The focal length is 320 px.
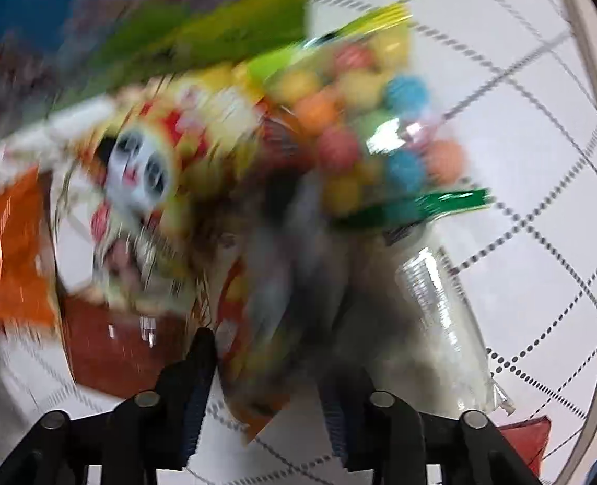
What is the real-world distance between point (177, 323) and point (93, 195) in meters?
0.085

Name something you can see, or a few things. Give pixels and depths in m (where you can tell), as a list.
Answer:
- yellow panda-face packet (150, 162)
- dark red packet (114, 345): 0.158 m
- clear plastic wrapper (448, 308)
- orange packet (9, 251): 0.147 m

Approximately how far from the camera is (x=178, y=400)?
75 mm

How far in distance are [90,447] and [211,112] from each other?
0.448ft

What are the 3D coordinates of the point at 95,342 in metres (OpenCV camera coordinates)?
(-0.121, 0.060, 0.160)

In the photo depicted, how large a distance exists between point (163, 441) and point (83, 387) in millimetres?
164

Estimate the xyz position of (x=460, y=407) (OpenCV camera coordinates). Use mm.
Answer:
(87, 83, 136)

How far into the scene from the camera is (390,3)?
0.132 m

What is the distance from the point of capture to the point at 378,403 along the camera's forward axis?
0.074 metres

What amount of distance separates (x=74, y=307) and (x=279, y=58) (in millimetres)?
182

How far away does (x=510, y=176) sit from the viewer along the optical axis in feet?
0.427

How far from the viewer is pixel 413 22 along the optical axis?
0.131 metres

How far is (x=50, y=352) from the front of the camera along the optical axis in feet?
0.553

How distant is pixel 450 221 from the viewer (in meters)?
0.137

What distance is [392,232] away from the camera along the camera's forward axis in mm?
137
